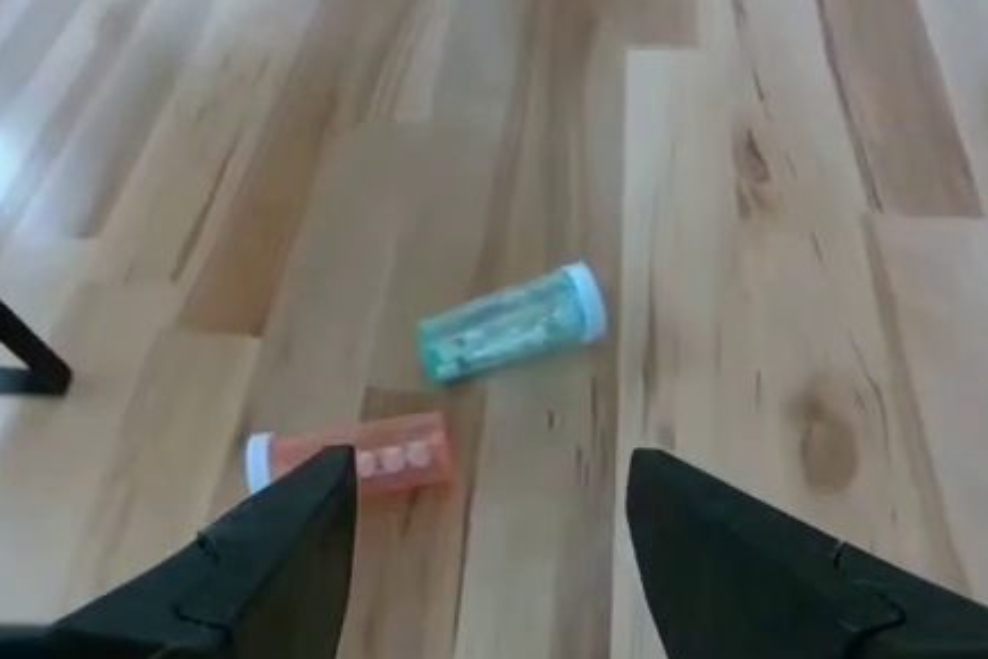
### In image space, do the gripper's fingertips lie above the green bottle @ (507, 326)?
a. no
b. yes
a.

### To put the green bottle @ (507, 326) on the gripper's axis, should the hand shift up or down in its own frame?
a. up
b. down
b.

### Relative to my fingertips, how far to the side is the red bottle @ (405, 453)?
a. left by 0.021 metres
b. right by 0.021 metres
a.

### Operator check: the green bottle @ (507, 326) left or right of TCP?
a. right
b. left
a.

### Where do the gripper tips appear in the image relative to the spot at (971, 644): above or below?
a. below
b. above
b.

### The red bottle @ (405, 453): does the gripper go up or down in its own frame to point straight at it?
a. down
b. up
a.

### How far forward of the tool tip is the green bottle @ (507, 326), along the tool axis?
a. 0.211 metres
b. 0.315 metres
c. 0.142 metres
c.

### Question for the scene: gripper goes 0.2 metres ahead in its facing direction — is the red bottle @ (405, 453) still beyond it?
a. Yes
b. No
b.

